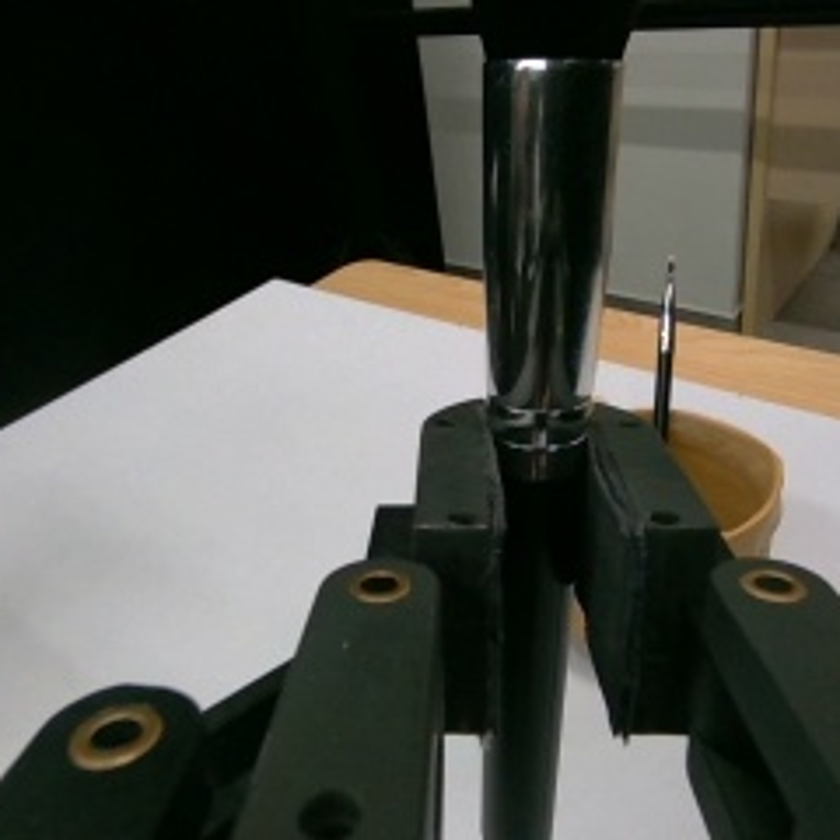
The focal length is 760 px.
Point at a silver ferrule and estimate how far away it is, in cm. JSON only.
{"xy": [554, 96], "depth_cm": 6.5}
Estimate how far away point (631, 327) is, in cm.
53.8
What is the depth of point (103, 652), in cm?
33.1
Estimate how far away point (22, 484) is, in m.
0.447
